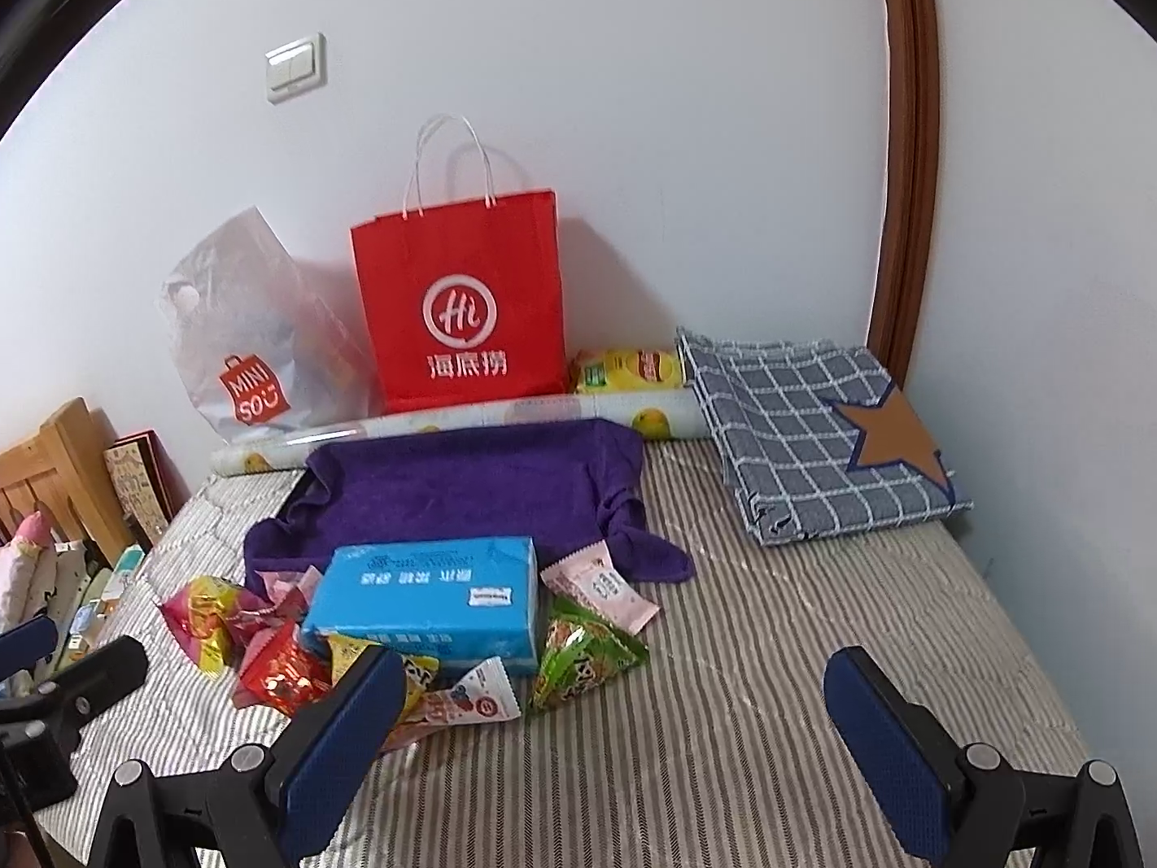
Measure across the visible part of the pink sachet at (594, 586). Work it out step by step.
Actual size ≈ 7.7 cm
Edge pixels: (568, 556), (636, 635)
Size in pixels = √((636 - 568)² + (635 - 556)²) = 104 px
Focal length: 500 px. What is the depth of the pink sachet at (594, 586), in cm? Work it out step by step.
Distance from the camera = focal length × actual size / size in pixels = 500 × 7.7 / 104 = 37.0 cm
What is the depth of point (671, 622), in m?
0.357
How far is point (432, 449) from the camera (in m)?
0.522
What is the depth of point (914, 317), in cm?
58.5
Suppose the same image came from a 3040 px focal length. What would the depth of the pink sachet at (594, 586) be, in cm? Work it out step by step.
Distance from the camera = focal length × actual size / size in pixels = 3040 × 7.7 / 104 = 225.1 cm
